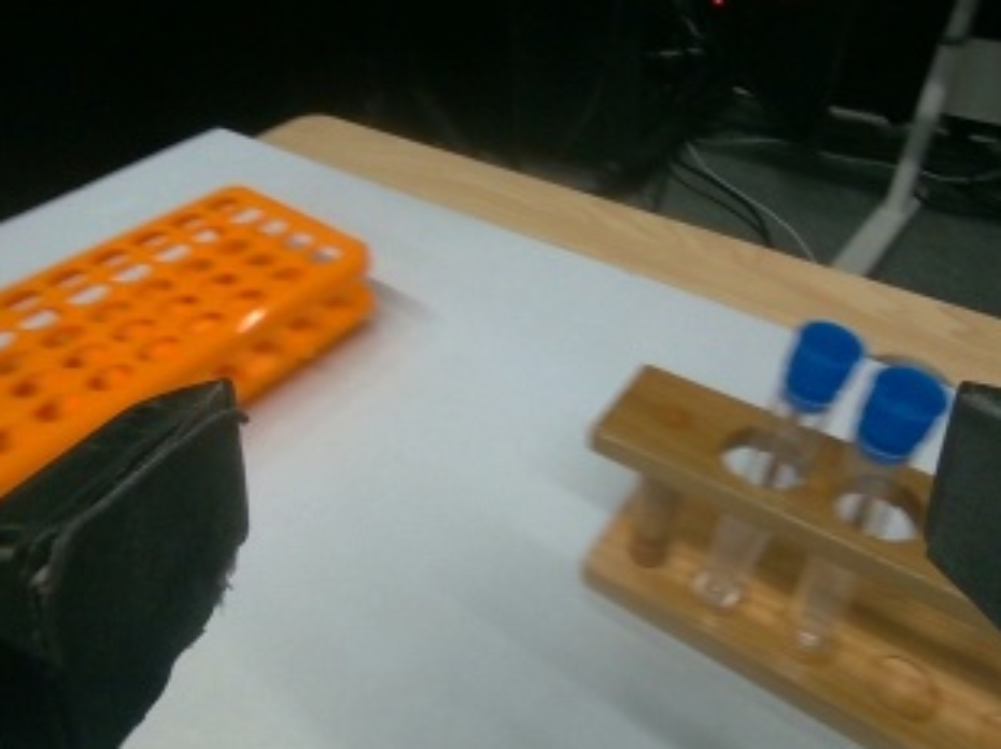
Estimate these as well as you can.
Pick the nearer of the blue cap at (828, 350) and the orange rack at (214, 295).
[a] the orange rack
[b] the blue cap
[b] the blue cap
